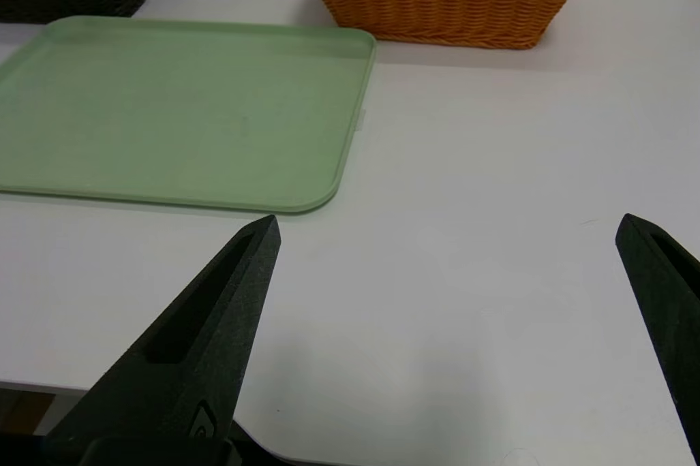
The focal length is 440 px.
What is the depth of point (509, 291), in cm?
29.9
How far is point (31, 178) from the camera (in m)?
0.36
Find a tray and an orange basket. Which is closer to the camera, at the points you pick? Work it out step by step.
Tray: pixel (157, 111), depth ≈ 41.4 cm
Orange basket: pixel (457, 22), depth ≈ 46.1 cm
Compare the depths: 41.4 < 46.1
Answer: tray
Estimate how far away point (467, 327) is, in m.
0.28
